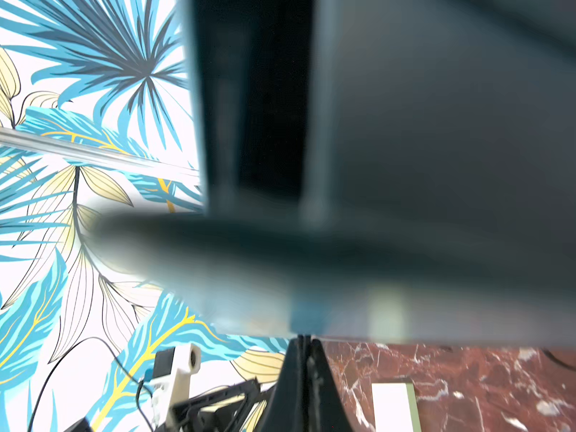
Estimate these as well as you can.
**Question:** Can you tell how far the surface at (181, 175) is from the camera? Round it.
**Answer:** 30 in

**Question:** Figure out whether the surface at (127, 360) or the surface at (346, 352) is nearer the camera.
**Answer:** the surface at (346, 352)

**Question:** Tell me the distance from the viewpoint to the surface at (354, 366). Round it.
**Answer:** 16 in

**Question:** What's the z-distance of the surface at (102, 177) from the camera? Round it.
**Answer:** 28 in

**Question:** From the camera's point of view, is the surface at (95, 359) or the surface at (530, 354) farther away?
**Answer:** the surface at (95, 359)

